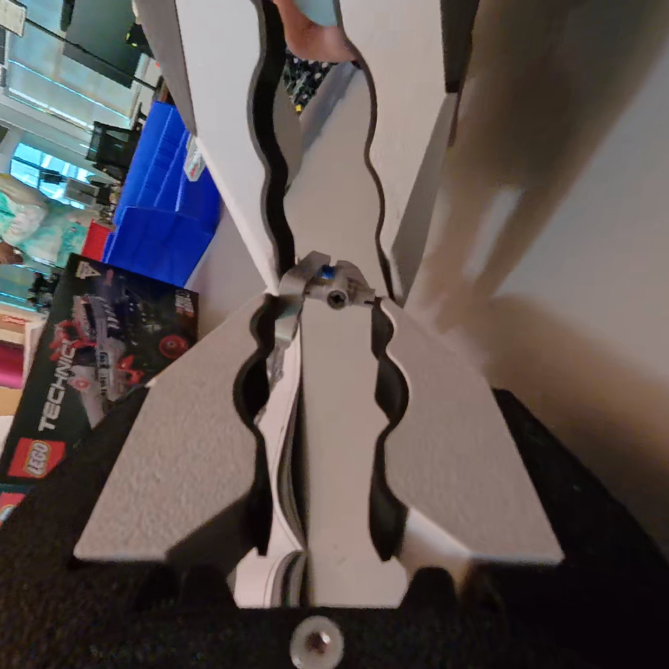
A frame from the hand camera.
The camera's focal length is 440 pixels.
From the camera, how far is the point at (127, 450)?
Estimated at 7.8 cm.
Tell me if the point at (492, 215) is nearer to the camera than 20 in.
Yes
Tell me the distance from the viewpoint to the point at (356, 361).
Approximately 21.6 cm.
